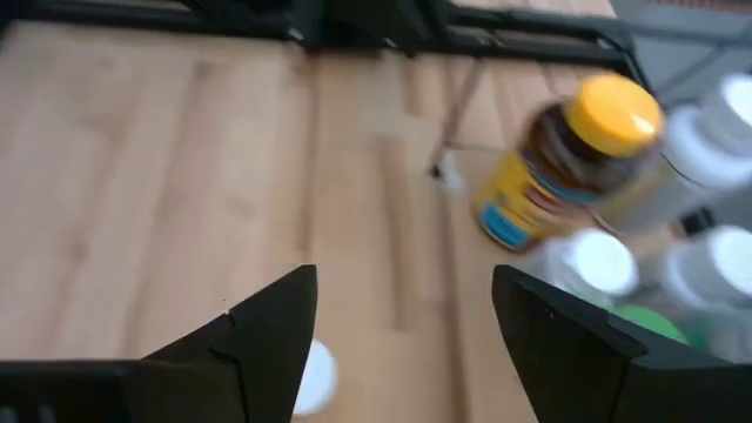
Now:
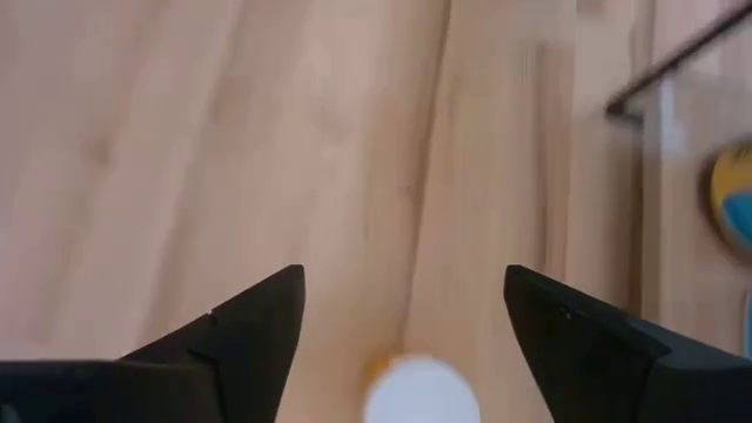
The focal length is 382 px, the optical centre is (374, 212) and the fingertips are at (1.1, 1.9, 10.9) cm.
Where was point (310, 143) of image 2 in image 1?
[228, 226]
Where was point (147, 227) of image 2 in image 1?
[115, 297]
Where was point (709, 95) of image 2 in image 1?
[474, 157]
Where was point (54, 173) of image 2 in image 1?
[41, 266]
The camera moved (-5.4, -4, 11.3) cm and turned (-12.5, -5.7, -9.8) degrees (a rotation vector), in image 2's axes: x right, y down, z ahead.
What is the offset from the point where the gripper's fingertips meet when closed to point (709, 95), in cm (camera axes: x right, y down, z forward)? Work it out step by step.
Same point in image 1: (474, 157)
Lens distortion: small
With the camera's turn undone = (474, 157) rotated by (12.5, 5.7, 9.8) degrees = (539, 88)
Disparity in x = 539 − 709 = -170 px
Pixels from centre = 539 − 374 = 165 px
Depth = (focal length × move right − pixels from centre × move ahead) / disparity = (382 × (-5.4) − 165 × 11.3) / (-170) = (-2062.8 − 1864.5) / (-170) = -3927.3 / (-170) = 23.1 cm
Right of the camera ≈ 20.6 cm
Down from the camera ≈ -7.2 cm
From the fingertips = (right, down, depth) − fingertips = (20.6, -7.2, 23.1) − (1.1, 1.9, 10.9) = (19.5, -9.1, 12.2) cm
Would closing now pinch that exact spot? no
